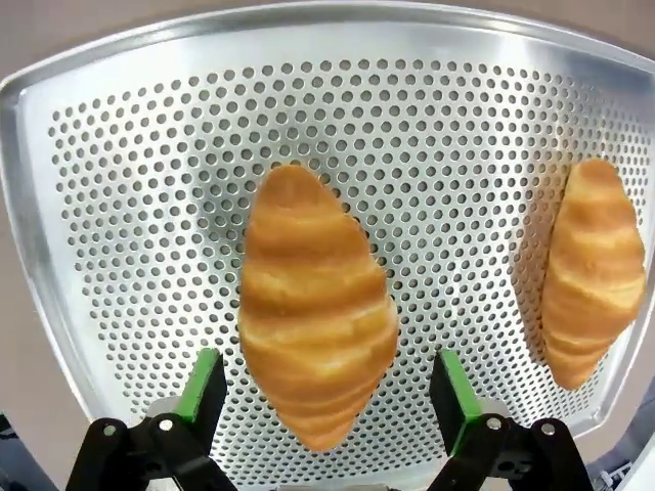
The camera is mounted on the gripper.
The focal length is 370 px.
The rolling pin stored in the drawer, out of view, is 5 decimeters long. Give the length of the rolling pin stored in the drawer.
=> The rolling pin is 5 decimeters long.
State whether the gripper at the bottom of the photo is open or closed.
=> The gripper is open, with its two fingers spread apart.
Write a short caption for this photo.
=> Robot gripper over two bread rolls on a perforated metal tray
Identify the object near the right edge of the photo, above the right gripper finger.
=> It is a golden-brown bread roll shaped like a croissant.
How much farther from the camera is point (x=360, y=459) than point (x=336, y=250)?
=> 9.0 centimetres
